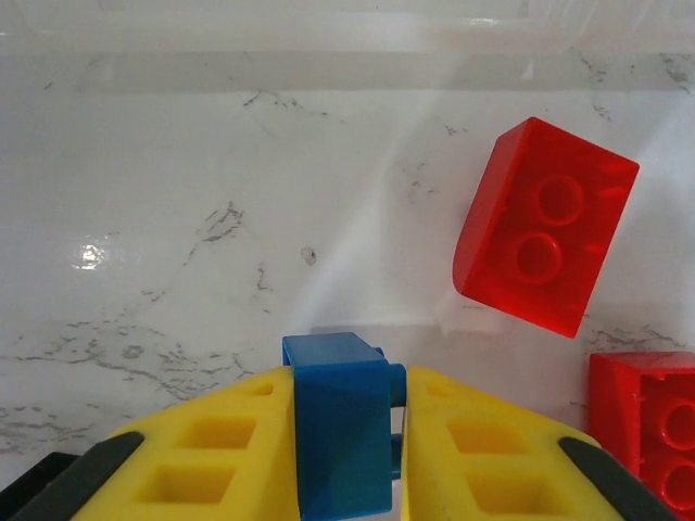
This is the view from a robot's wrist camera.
What distance is the red lego at pixel [543, 223] from the camera at in centimetres? Reply in plain English. Answer: About 10.8 cm.
How far is the small blue lego at pixel [342, 435] from where the picture was taken in centimetres? Reply in plain English. Answer: Depth: 8.5 cm.
Could you tell me how far apart the small blue lego at pixel [342, 435] and the red lego at pixel [543, 223] really are in centimetres? Reply in plain English. Answer: I get 7.1 cm.
Find the distance between the surface at [274, 299] and the surface at [660, 281]. In centimetres, please. Reply in plain English. Answer: approx 12.1 cm
Depth estimate for the surface at [512, 103], please. In centimetres, please. Reply in plain English. Answer: Approximately 12.8 cm.
From where this photo was taken, how far away is the surface at [660, 281] in centimetres? Reply in plain English. Answer: It's about 13.3 cm away.
